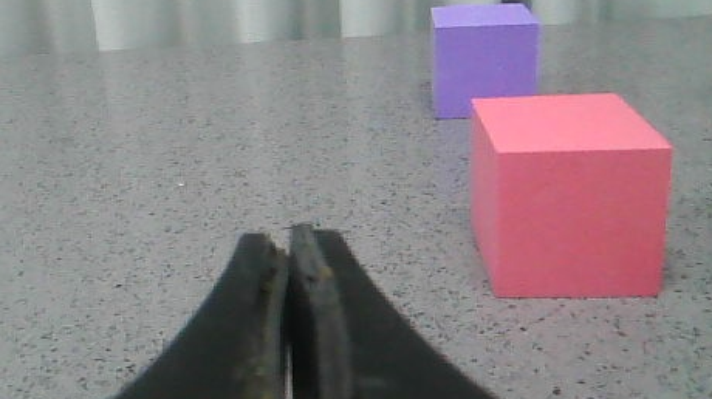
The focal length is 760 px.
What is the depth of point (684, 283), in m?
0.292
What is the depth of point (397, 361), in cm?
7.7
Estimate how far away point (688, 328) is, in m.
0.266
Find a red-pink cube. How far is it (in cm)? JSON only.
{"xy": [568, 167], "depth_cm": 27.1}
